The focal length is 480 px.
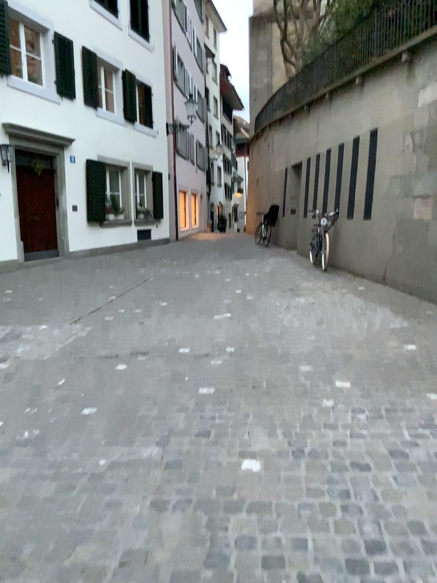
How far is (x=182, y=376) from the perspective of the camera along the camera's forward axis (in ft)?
12.7

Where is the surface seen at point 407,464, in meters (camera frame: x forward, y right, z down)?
(2.42, 0.95, 0.90)

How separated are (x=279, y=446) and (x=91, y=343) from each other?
280cm

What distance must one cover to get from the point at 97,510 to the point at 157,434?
2.40ft

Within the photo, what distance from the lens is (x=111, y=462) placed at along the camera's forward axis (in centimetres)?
254

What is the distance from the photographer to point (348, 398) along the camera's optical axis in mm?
3283

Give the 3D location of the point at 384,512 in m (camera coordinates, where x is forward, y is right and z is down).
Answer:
(2.04, 0.70, 0.96)

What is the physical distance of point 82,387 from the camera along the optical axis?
3711 millimetres

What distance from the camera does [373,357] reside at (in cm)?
413

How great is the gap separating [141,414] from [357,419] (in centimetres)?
136

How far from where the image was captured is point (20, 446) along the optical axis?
2.79m

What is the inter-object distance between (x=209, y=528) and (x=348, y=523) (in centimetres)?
57

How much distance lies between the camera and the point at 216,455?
8.41 feet

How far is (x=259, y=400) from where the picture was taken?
329 cm

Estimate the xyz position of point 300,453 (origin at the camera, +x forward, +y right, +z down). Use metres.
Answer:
(2.56, 0.44, 0.89)

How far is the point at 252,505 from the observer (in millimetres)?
2117
